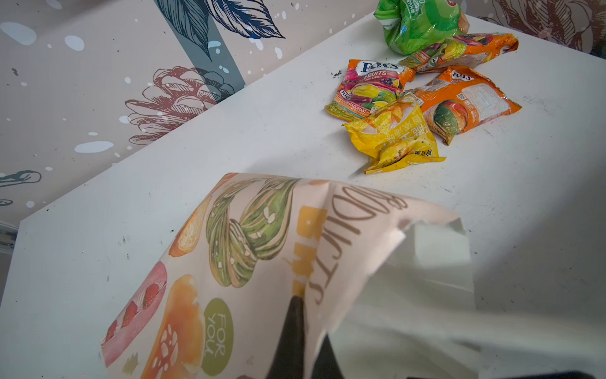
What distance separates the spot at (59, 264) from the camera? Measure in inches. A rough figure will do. I'd estimate 16 in.
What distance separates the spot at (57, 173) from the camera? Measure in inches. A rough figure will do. I'd estimate 19 in.
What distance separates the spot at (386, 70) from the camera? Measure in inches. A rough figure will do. I'd estimate 16 in.
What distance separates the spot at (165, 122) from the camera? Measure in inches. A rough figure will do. I'd estimate 21 in.
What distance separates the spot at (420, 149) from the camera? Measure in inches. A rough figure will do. I'd estimate 12 in.
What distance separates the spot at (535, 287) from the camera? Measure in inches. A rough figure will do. I'd estimate 9 in.
